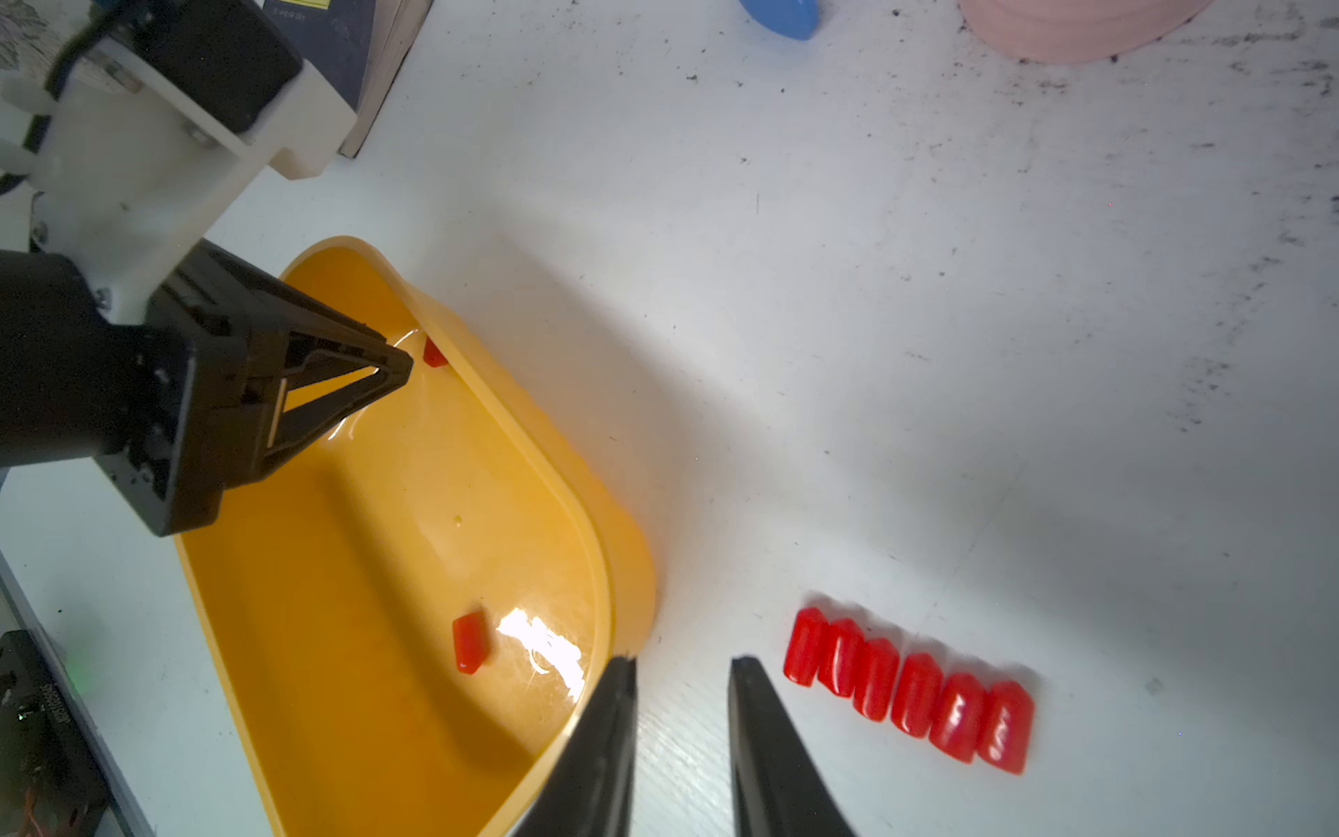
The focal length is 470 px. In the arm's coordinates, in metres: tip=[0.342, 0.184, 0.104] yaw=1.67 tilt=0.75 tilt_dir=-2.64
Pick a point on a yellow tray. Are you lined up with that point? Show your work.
Yellow tray: pixel (443, 510)
Spot straight below the gripper: (760, 609)
Offset right in the image ≈ -0.164 m
Offset up in the image ≈ 0.036 m
Image right, in the arm's axes = (cos(yaw), sin(yaw)) = (cos(1.67), sin(1.67)) = (-0.099, 0.995)
Image up, in the arm's axes = (-sin(yaw), cos(yaw)) = (-0.995, -0.099)
Move = offset right × image right + offset up × image up = -0.164 × (-0.099, 0.995) + 0.036 × (-0.995, -0.099) = (-0.020, -0.167) m
Target = tip + move = (0.342, 0.184) + (-0.020, -0.167) = (0.322, 0.017) m
Distance to move = √((-0.020)² + (-0.167)²) = 0.168 m
Lined up (within 0.02 m)? 0.168 ≥ 0.02, so no
